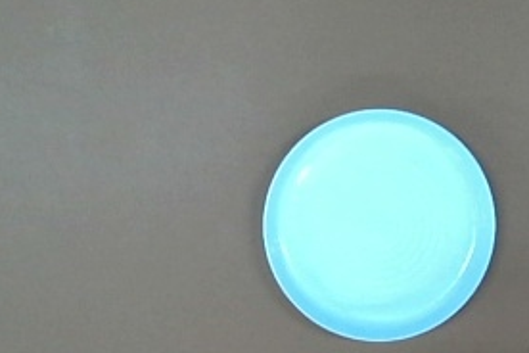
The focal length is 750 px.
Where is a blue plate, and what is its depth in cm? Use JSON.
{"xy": [378, 223], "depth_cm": 60.7}
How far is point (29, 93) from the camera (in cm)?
59.9
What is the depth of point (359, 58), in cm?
59.8
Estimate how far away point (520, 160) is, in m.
0.609
